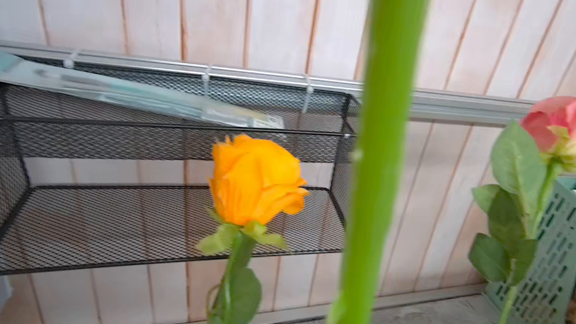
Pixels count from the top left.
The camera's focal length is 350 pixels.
<question>Of the tall orange rose seen at (x=257, y=180) and the stem seen at (x=377, y=195), which one is farther from the camera? Reply in plain English.</question>
<answer>Ranking the stem seen at (x=377, y=195) and the tall orange rose seen at (x=257, y=180) by depth, the farther comes out as the tall orange rose.</answer>
<question>What's the tall orange rose seen at (x=257, y=180)'s width? Reply in plain English.</question>
<answer>The width across the tall orange rose seen at (x=257, y=180) works out to 6 centimetres.</answer>
